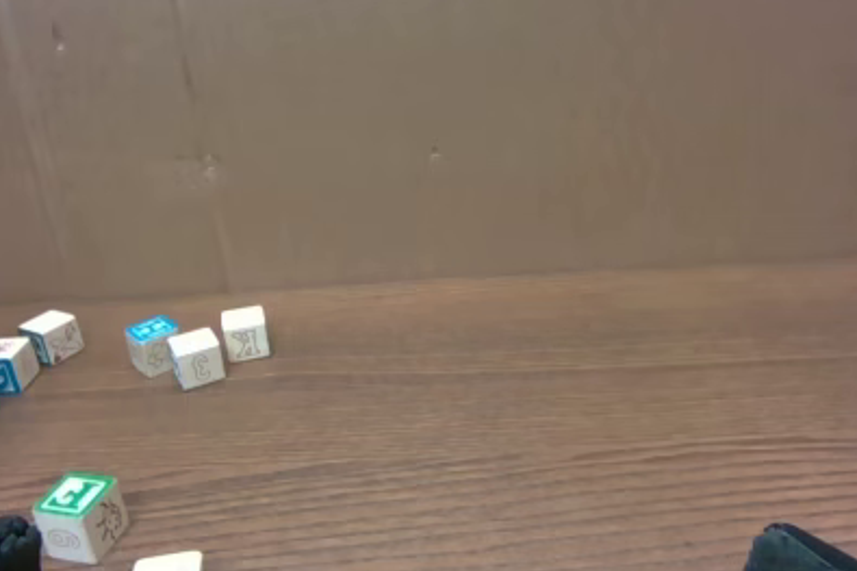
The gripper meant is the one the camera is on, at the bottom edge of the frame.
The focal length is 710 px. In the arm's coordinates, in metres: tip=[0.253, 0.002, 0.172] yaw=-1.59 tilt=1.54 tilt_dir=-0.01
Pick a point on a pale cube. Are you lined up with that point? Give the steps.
Pale cube: pixel (196, 359)
Where the gripper would land, going straight down: below the picture
Gap right in the picture ≈ -0.162 m
Gap up in the picture ≈ 0.344 m
Picture right, in the arm's axes = (cos(yaw), sin(yaw)) = (cos(-1.59), sin(-1.59)) = (-0.019, -1.000)
Picture up, in the arm's axes = (-sin(yaw), cos(yaw)) = (1.000, -0.019)
Move = gap right * picture right + gap up * picture up = -0.162 * (-0.019, -1.000) + 0.344 * (1.000, -0.019) = (0.347, 0.155) m
Target = tip + move = (0.253, 0.002) + (0.347, 0.155) = (0.600, 0.157) m
Distance to move = sqrt(0.347^2 + 0.155^2) = 0.380 m
Lined up (within 0.02 m)? 0.380 >= 0.02, so no
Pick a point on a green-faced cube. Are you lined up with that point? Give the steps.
Green-faced cube: pixel (81, 509)
Where the gripper would land, going straight down: below the picture
Gap right in the picture ≈ -0.173 m
Gap up in the picture ≈ 0.190 m
Picture right, in the arm's axes = (cos(yaw), sin(yaw)) = (cos(-1.59), sin(-1.59)) = (-0.019, -1.000)
Picture up, in the arm's axes = (-sin(yaw), cos(yaw)) = (1.000, -0.019)
Move = gap right * picture right + gap up * picture up = -0.173 * (-0.019, -1.000) + 0.190 * (1.000, -0.019) = (0.193, 0.169) m
Target = tip + move = (0.253, 0.002) + (0.193, 0.169) = (0.446, 0.171) m
Distance to move = sqrt(0.193^2 + 0.169^2) = 0.257 m
Lined up (within 0.02 m)? 0.257 >= 0.02, so no
